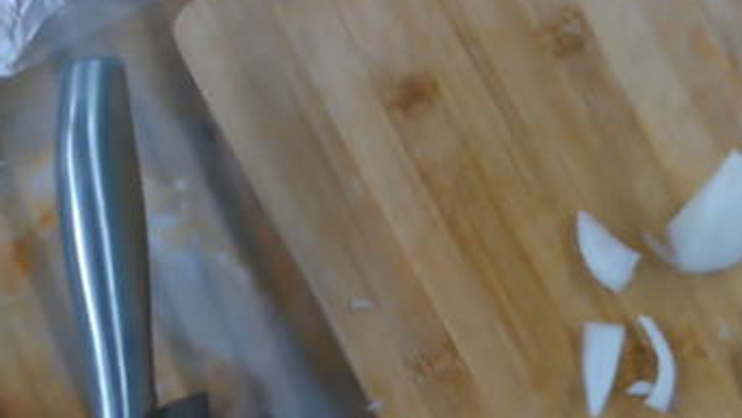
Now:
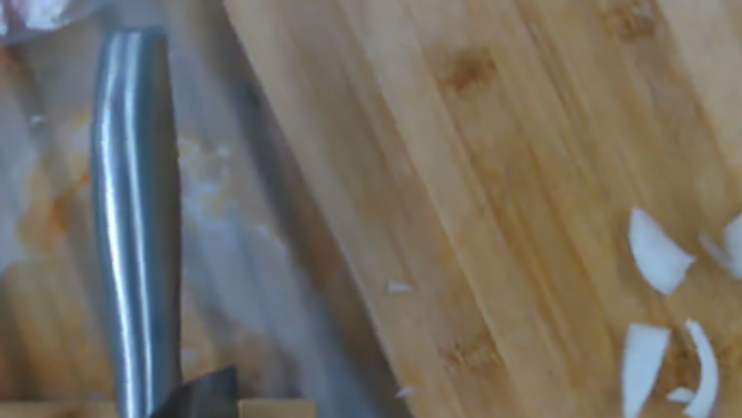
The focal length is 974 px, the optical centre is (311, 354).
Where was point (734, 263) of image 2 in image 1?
[678, 257]
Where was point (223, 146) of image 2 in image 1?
[180, 180]
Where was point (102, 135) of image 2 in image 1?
[67, 160]
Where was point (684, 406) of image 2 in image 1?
[645, 397]
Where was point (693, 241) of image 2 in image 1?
[637, 239]
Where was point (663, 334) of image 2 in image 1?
[618, 331]
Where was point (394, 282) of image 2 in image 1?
[357, 298]
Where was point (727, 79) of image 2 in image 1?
[656, 85]
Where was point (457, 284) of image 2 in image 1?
[418, 296]
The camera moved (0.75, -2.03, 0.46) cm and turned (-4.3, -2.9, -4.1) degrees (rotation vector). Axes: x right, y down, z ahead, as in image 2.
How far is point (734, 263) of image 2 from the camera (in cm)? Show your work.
Match in image 1: (678, 257)
Lens distortion: small
With the camera's turn undone = (678, 257) rotated by (4.3, 2.9, 4.1) degrees = (748, 209)
Shift in y = 209 - 263 = -54 px
Pixels from centre = 209 - 354 = -145 px
Depth = (focal length * move down - pixels from centre * move ahead) / shift = (974 * (-2.03) - (-145) * 0.46) / (-54) = (-1977.22 - (-66.7)) / (-54) = -1910.52 / (-54) = 35.4 cm
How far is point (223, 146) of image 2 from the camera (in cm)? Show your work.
Match in image 1: (180, 180)
Lens distortion: small
With the camera's turn undone = (180, 180) rotated by (4.3, 2.9, 4.1) degrees = (244, 97)
Shift in y = 97 - 146 = -49 px
Pixels from centre = 97 - 354 = -257 px
Depth = (focal length * move down - pixels from centre * move ahead) / shift = (974 * (-2.03) - (-257) * 0.46) / (-49) = (-1977.22 - (-118.22)) / (-49) = -1859 / (-49) = 37.9 cm
